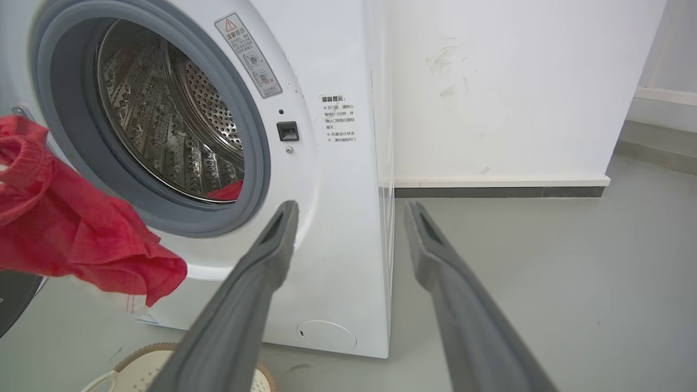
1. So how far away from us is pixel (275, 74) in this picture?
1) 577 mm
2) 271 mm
2
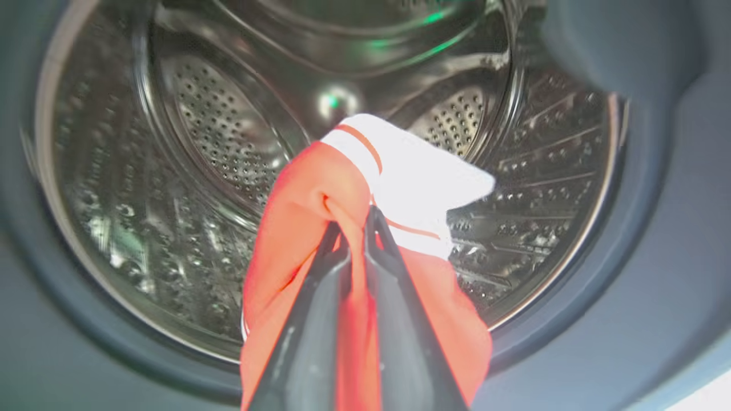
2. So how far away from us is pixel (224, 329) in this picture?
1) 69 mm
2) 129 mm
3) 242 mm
3
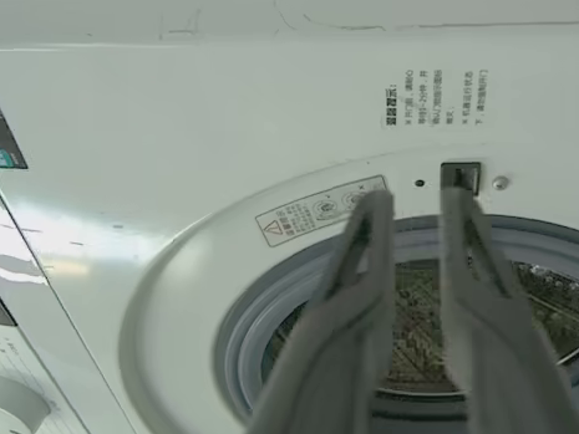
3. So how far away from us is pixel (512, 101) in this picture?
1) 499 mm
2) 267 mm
2
